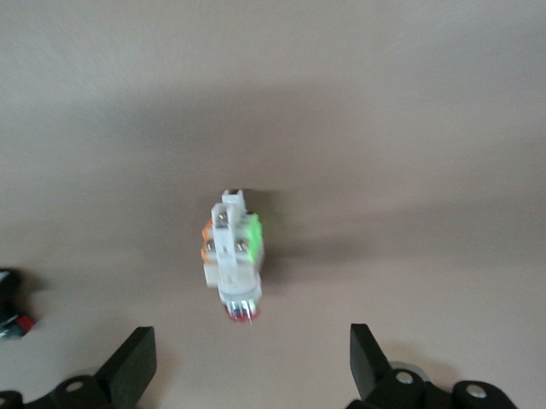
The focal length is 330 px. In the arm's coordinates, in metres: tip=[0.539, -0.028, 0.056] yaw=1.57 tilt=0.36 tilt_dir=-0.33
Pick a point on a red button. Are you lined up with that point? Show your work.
Red button: pixel (232, 256)
Going straight down, the gripper lands at: (272, 257)
Error right in the picture ~ -0.017 m
Error up in the picture ~ 0.022 m
Picture right, in the arm's axes = (cos(yaw), sin(yaw)) = (cos(1.57), sin(1.57)) = (0.001, 1.000)
Picture up, in the arm's axes = (-sin(yaw), cos(yaw)) = (-1.000, 0.001)
Move = error right * picture right + error up * picture up = -0.017 * (0.001, 1.000) + 0.022 * (-1.000, 0.001) = (-0.022, -0.017) m
New position = tip + move = (0.539, -0.028) + (-0.022, -0.017) = (0.517, -0.045) m
Length of the move = sqrt((-0.022)**2 + (-0.017)**2) = 0.028 m
Lined up (within 0.02 m)? 0.028 >= 0.02, so no
